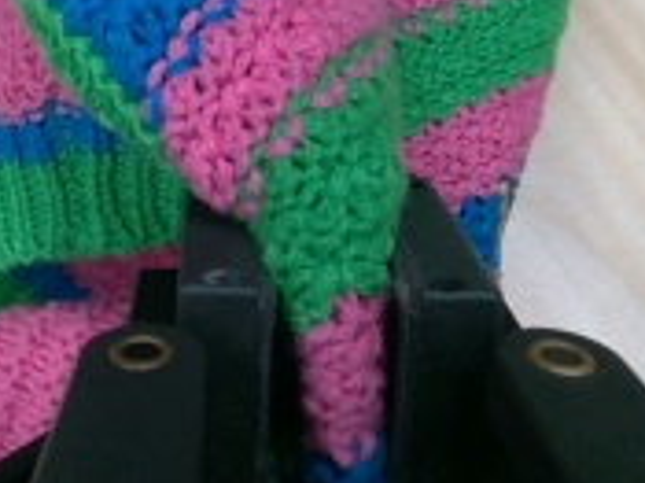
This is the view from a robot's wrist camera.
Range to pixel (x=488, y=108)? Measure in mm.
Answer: ~132 millimetres.
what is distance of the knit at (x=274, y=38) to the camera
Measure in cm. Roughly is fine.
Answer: ~8 centimetres.
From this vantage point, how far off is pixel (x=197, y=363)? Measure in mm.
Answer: ~69 millimetres.
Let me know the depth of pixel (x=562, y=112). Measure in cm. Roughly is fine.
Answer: ~18 centimetres.
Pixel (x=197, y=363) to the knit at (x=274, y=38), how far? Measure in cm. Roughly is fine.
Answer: ~4 centimetres.
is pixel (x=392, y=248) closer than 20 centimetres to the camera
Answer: Yep.
